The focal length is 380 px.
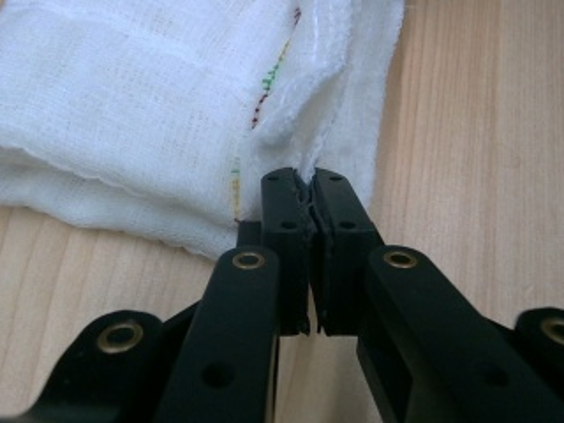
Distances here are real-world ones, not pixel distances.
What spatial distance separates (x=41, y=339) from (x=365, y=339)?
0.322ft

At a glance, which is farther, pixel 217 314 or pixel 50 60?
pixel 50 60

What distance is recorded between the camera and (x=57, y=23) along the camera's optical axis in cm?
11.3

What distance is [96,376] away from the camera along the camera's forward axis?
0.172 feet

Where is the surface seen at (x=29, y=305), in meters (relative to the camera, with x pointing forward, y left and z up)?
(0.118, 0.080, -0.030)

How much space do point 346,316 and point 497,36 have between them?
13.0 cm

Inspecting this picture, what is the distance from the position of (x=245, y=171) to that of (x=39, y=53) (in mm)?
71

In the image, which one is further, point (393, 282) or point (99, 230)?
point (99, 230)

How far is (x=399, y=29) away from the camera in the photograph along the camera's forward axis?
5.49 inches

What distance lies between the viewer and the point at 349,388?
10.6 cm

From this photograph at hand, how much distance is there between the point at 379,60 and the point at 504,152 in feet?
0.17

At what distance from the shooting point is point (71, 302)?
118 millimetres

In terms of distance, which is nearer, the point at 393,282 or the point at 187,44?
the point at 393,282

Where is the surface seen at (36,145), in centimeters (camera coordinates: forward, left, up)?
(10.4, 6.8, 1.8)

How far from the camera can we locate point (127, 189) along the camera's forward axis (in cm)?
11.0

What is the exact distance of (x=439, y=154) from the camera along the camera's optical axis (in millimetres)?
130

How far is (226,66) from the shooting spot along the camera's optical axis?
0.12 m

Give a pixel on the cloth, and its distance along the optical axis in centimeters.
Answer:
(122, 113), 10.7 centimeters
